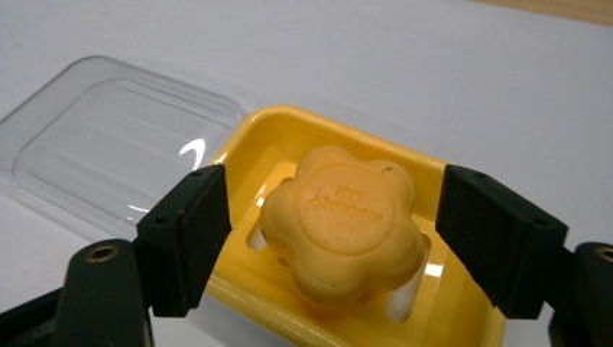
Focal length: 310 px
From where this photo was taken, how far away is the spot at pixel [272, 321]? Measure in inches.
4.2
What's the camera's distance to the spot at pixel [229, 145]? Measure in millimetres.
146
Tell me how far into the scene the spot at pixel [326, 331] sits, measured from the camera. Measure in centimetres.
10.5
